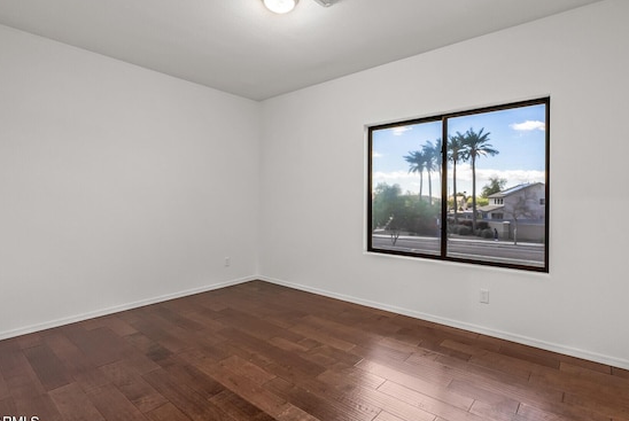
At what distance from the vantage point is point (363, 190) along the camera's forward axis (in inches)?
164

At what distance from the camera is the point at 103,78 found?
376 cm

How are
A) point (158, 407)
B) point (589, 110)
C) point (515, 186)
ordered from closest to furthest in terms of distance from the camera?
point (158, 407)
point (589, 110)
point (515, 186)

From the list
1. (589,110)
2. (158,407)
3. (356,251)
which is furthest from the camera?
(356,251)

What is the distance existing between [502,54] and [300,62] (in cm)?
207

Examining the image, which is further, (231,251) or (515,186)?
(231,251)

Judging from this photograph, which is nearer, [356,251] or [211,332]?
[211,332]

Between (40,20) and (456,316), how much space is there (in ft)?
15.3

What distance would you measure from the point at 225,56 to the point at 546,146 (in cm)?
330

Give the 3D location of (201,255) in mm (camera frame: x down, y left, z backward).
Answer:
(605, 1536, -4766)

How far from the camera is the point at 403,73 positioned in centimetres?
373

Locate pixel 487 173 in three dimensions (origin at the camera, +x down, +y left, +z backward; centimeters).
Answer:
(-37, -173, -337)

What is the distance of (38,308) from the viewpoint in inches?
135

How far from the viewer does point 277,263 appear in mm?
5200

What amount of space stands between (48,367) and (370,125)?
374cm

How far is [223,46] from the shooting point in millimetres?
3492

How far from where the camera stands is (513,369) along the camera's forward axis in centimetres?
257

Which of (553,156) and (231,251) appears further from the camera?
(231,251)

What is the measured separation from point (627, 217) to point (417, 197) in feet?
5.98

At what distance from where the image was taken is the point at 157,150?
14.0ft

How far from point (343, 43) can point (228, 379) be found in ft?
10.2

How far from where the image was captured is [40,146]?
3.39 metres

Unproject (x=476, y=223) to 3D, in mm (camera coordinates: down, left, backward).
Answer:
(126, -1656, -3457)
